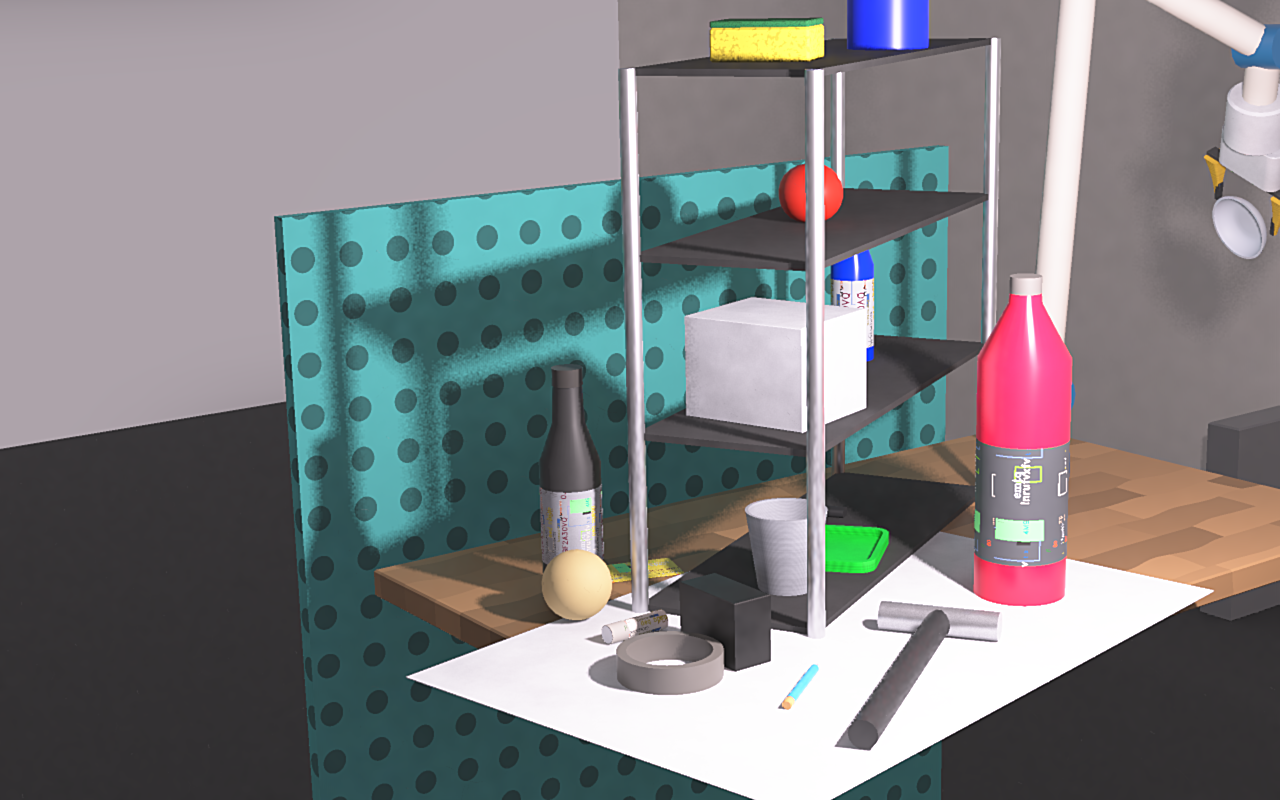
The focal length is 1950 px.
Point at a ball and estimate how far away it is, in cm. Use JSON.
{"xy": [576, 584], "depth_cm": 181.2}
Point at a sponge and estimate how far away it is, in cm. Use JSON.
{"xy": [766, 40], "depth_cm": 178.6}
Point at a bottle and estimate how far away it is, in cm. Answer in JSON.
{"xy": [1022, 454], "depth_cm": 182.1}
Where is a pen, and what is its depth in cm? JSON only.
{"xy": [800, 687], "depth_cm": 164.6}
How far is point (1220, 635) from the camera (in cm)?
413.7
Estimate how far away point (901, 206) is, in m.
2.070
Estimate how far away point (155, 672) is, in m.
4.074
